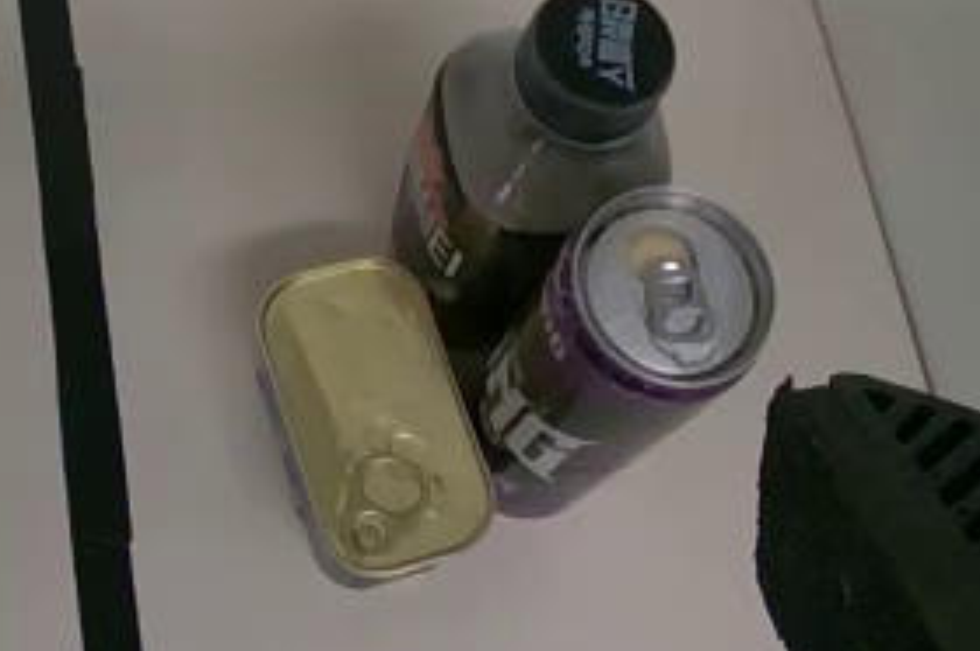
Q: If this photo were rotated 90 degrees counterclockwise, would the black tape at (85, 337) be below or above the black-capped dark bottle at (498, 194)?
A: below
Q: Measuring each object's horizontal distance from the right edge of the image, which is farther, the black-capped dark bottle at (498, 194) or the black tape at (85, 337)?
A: the black tape
